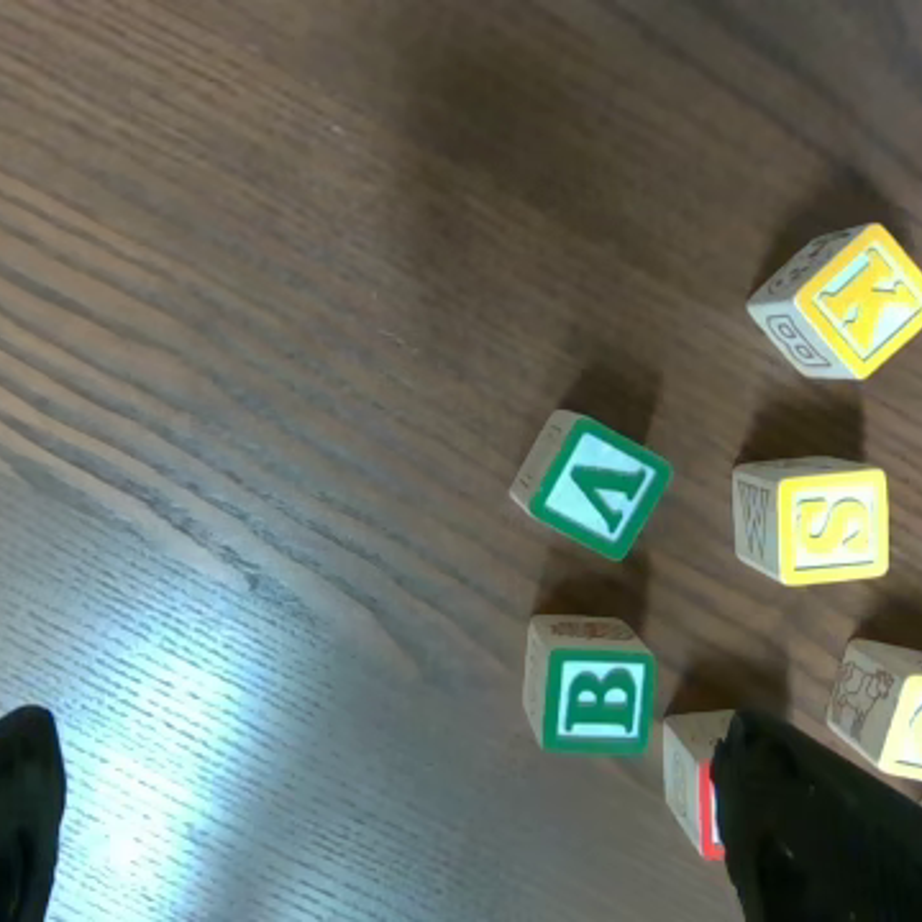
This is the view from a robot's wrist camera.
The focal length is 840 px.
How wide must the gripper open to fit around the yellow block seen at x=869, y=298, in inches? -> 1.2 inches
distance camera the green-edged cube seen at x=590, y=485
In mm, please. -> 223 millimetres
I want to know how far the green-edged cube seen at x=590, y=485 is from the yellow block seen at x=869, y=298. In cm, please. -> 8.8 centimetres
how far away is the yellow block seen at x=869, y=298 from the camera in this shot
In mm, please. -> 217 millimetres
